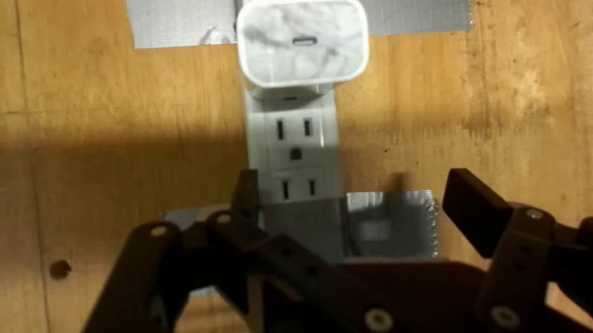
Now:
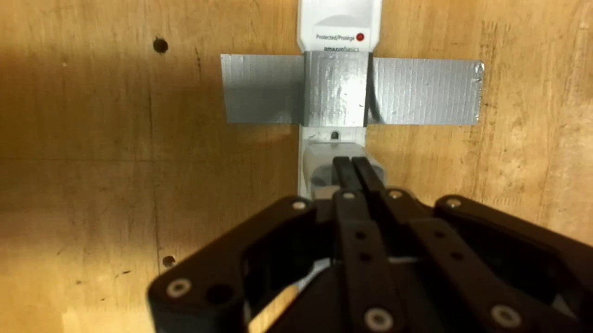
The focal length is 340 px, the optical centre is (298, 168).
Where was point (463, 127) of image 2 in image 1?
[456, 35]
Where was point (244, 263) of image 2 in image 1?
on the gripper
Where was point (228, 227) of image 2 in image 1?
[150, 204]
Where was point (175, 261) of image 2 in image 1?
[70, 269]
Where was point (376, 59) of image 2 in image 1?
out of view
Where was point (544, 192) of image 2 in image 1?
[575, 112]
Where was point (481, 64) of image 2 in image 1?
out of view
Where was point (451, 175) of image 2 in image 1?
[453, 99]
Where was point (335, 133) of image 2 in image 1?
moved
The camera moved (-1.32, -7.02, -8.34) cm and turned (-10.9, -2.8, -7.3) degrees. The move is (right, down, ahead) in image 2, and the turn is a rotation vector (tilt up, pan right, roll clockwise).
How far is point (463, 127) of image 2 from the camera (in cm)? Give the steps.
Same point in image 1: (456, 35)
Lens distortion: small
Without the rotation = (456, 35) rotated by (10.9, 2.8, 7.3) degrees = (515, -25)
Disparity in y = -25 - 127 = -152 px
Pixels from centre = -25 - 168 = -193 px
Depth = (focal length · move down - pixels from centre · move ahead) / disparity = (340 · (-7.02) - (-193) · (-8.34)) / (-152) = (-2386.8 - 1609.62) / (-152) = -3996.42 / (-152) = 26.3 cm
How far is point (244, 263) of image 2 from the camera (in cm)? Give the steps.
Same point in image 1: it moves with the camera, so can't triangulate
Depth ≈ 9.4 cm
